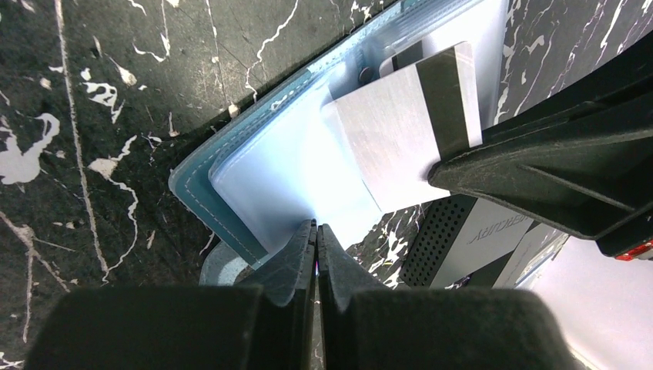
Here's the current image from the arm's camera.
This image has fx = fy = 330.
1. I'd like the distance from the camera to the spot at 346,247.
It's roughly 17.8 centimeters from the lens.
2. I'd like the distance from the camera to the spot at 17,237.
It's roughly 8.8 centimeters from the lens.
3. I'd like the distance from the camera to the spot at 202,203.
It's roughly 11.1 centimeters from the lens.
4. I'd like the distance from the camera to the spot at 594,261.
It's roughly 64.0 centimeters from the lens.
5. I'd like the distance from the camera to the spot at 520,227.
It's roughly 30.2 centimeters from the lens.
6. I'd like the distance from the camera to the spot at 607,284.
It's roughly 63.2 centimeters from the lens.
